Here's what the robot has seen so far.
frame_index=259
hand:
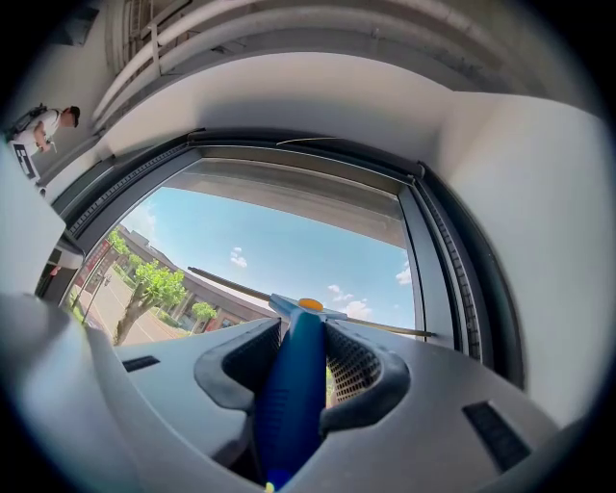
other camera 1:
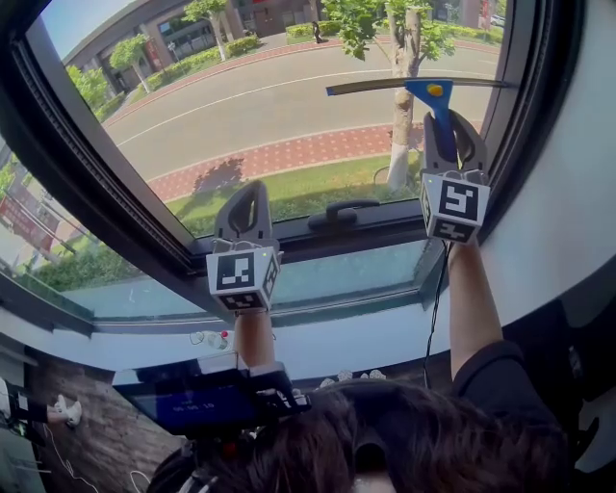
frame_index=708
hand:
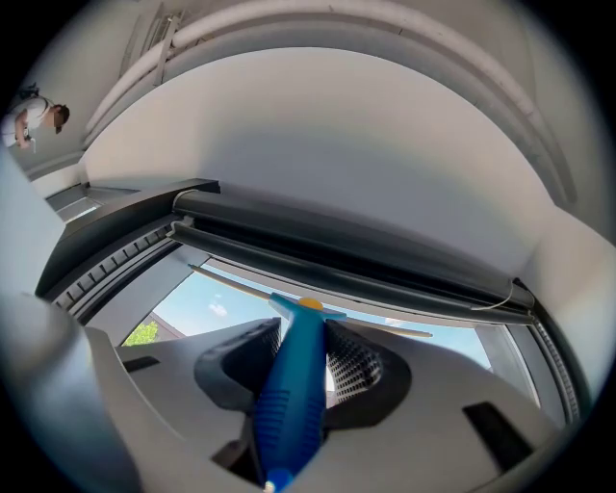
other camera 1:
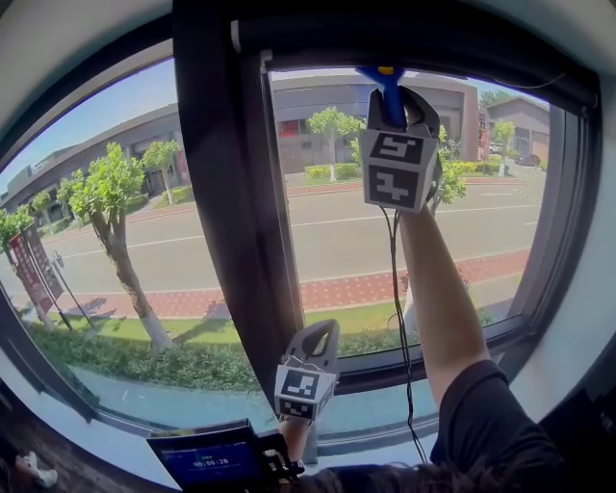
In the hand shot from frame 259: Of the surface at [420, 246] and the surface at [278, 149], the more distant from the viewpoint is the surface at [278, 149].
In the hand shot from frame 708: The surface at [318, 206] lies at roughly 23.4 centimeters from the camera.
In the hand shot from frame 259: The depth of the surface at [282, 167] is 44.6 centimeters.
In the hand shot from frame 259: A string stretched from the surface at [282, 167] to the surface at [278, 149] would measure 10.1 centimeters.
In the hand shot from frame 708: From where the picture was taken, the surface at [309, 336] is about 9.0 centimeters away.
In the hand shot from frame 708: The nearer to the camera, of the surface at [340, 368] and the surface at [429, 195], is the surface at [340, 368].
